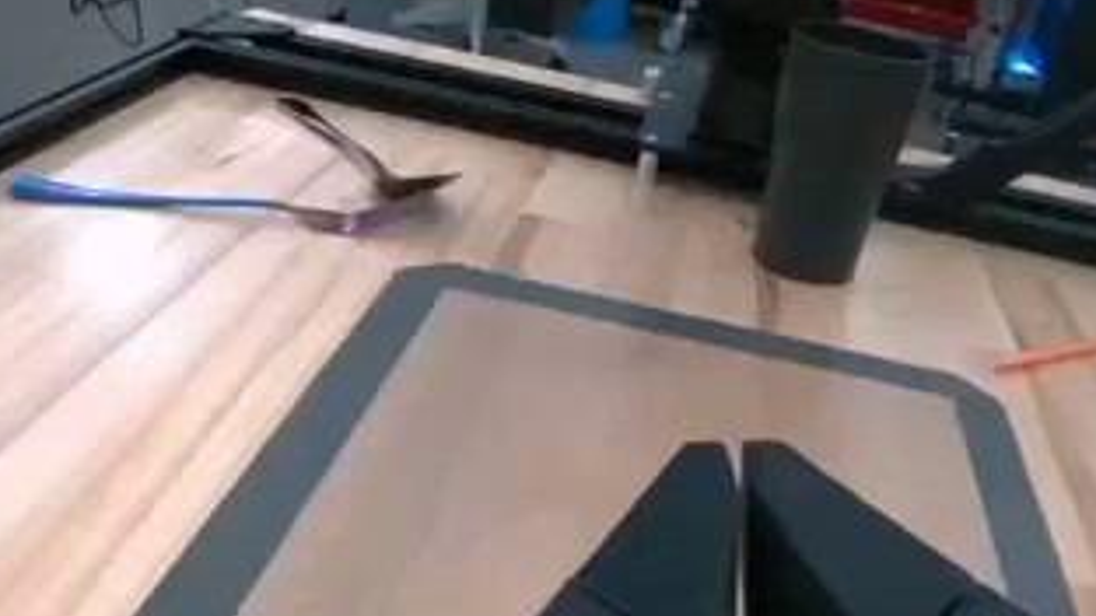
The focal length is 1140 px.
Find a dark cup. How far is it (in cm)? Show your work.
Pixel: (852, 82)
Edge pixels: (774, 141), (890, 168)
Apparent span = sqrt((890 - 774)^2 + (168 - 141)^2) = 119 px
Actual span: about 6.4 cm
Depth = focal length * actual span / apparent span = 1140 * 6.4 / 119 = 61.3 cm
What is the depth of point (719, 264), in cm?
63.5
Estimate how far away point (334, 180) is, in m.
0.632
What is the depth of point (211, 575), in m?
0.343
